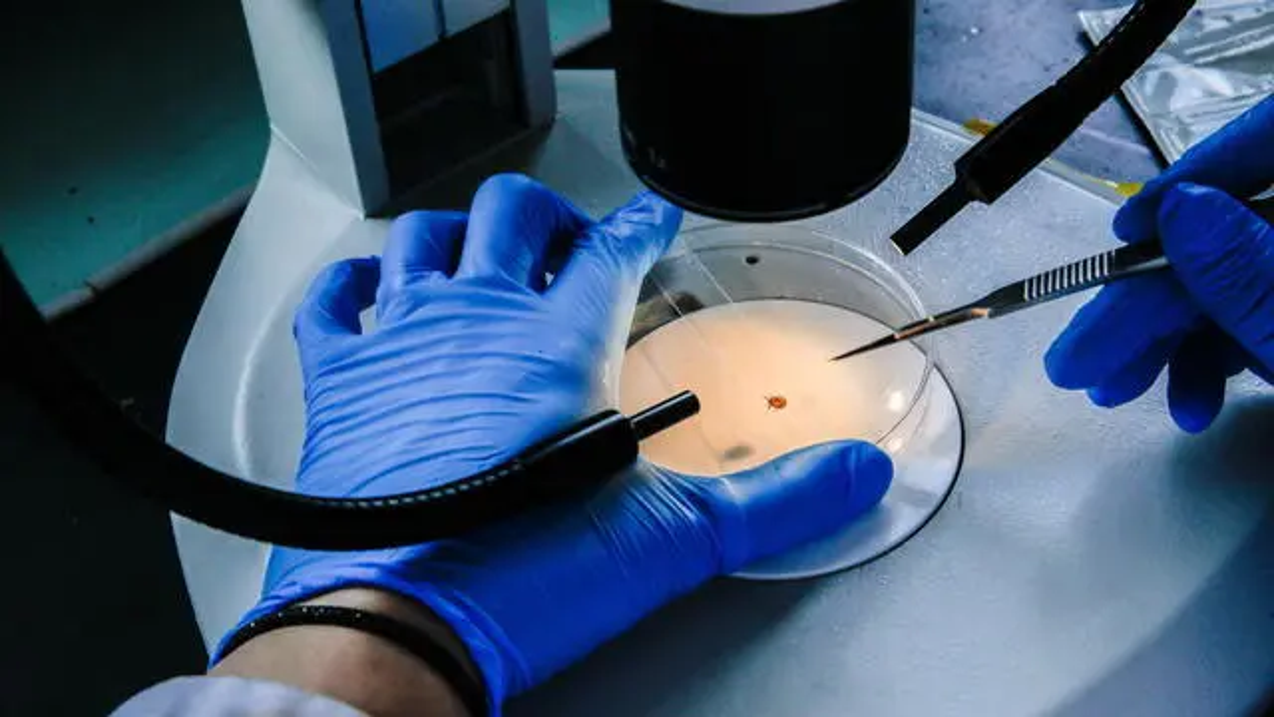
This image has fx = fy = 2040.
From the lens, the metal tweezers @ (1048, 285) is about 0.552 m away.
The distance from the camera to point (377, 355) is 0.556 m.
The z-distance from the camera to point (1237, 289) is 0.536 m.
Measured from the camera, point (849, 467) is 0.536 m away.
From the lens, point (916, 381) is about 0.581 m away.
